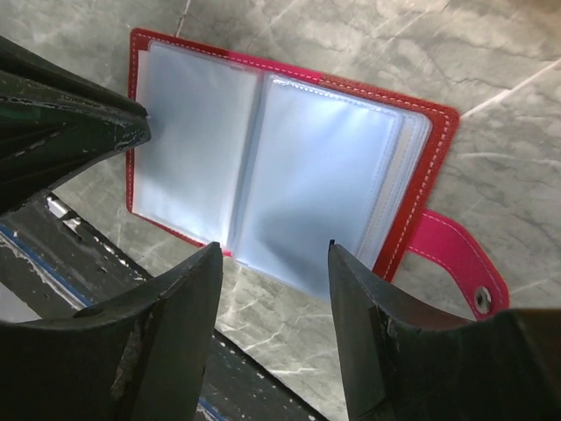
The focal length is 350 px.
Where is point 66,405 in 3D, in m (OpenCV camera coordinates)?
(-0.033, 0.030, 0.051)

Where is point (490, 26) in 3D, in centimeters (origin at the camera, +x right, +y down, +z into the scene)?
(7.2, -6.4, 12.1)

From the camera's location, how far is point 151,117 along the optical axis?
0.603ft

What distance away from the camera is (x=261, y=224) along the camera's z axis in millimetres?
173

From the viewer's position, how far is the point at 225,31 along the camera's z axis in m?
0.16

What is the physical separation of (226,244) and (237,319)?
0.06m

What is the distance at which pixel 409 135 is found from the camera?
14.0cm

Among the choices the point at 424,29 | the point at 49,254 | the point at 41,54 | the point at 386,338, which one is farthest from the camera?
the point at 49,254

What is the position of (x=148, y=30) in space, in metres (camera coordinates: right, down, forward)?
(-0.069, -0.089, 0.170)

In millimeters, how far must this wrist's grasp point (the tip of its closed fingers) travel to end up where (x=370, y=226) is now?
45

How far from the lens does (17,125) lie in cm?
13.2

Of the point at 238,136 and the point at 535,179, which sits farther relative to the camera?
the point at 238,136

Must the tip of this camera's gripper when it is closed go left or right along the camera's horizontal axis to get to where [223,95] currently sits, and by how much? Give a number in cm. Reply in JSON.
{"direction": "left", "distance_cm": 2.5}

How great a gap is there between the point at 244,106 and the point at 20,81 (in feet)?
0.28

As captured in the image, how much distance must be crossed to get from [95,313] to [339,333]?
77mm

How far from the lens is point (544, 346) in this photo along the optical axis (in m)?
0.03

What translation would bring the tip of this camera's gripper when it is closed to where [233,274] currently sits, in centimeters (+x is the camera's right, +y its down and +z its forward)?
(-2.6, 2.0, 5.2)

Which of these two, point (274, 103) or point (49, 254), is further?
point (49, 254)

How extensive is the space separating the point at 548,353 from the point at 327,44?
0.14 meters

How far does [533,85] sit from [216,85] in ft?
0.43

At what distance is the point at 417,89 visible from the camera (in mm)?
136

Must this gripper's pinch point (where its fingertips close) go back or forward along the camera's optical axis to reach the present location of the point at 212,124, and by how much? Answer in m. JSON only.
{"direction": "forward", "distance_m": 0.020}

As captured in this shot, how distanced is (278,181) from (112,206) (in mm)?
123

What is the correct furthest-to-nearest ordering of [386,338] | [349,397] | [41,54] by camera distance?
[41,54]
[349,397]
[386,338]

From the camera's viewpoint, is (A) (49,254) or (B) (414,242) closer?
(B) (414,242)

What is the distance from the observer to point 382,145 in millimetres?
141

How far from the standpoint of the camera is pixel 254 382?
224 millimetres
